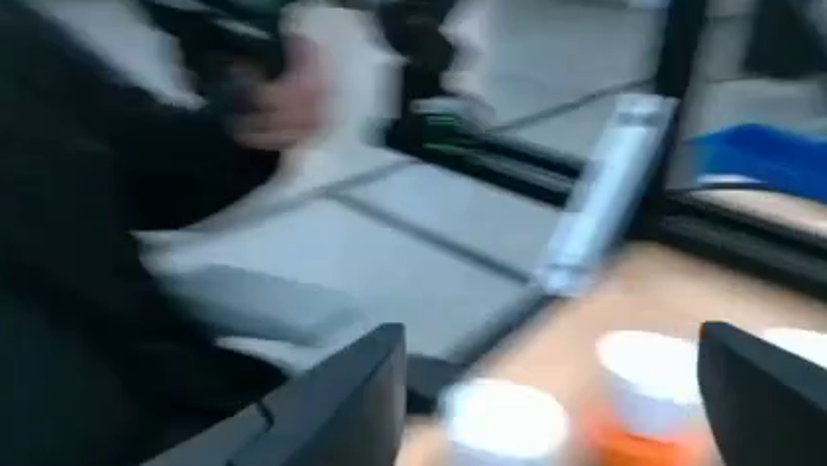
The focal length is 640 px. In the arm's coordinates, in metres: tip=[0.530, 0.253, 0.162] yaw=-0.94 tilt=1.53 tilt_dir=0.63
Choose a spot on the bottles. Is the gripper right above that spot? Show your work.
Bottles: at (503, 449)
Going straight down, the gripper lands: below the image
Gap right in the image: about -0.002 m
Gap up in the image: about 0.036 m
Image right, in the arm's axes = (cos(yaw), sin(yaw)) = (cos(-0.94), sin(-0.94)) = (0.590, -0.808)
Image up, in the arm's axes = (-sin(yaw), cos(yaw)) = (0.808, 0.590)
Move = gap right * image right + gap up * image up = -0.002 * (0.590, -0.808) + 0.036 * (0.808, 0.590) = (0.028, 0.023) m
Goal = tip + move = (0.530, 0.253) + (0.028, 0.023) = (0.558, 0.276) m
Length of the move = sqrt(0.028^2 + 0.023^2) = 0.036 m
Lined up (within 0.02 m)? 0.036 >= 0.02, so no
